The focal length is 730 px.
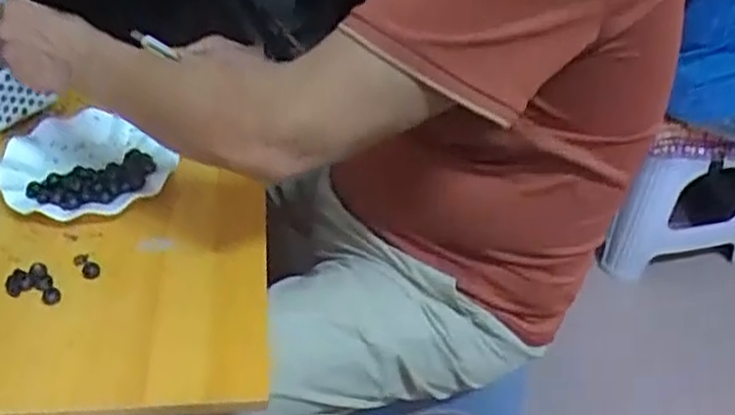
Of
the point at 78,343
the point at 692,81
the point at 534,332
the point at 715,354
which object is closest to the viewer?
the point at 78,343

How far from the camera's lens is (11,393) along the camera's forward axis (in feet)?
1.921

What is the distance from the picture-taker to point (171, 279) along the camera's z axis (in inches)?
26.89

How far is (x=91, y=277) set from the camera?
662mm

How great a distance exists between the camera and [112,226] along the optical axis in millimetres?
709

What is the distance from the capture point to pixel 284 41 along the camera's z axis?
2005 millimetres

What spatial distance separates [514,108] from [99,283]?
1.320 ft

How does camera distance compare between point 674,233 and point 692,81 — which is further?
point 674,233

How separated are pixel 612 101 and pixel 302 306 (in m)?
0.335

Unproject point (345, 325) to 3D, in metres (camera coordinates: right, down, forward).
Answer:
(-0.022, 0.113, 0.697)

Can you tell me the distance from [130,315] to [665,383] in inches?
37.54

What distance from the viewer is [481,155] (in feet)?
2.215

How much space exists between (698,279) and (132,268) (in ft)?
3.824

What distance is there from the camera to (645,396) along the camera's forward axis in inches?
49.22

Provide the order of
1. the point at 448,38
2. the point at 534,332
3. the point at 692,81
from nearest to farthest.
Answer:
the point at 448,38 < the point at 534,332 < the point at 692,81

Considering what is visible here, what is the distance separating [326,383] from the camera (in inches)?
27.26

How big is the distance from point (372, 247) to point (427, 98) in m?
0.247

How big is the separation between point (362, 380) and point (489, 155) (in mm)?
249

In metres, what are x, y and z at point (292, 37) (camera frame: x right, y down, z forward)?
(-0.209, -0.470, 2.029)

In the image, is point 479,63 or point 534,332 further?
point 534,332

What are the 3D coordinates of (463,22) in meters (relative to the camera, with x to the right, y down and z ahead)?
(0.069, -0.133, 0.534)

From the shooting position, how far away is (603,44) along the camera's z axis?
0.606 m

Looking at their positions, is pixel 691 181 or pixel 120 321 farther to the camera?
pixel 691 181
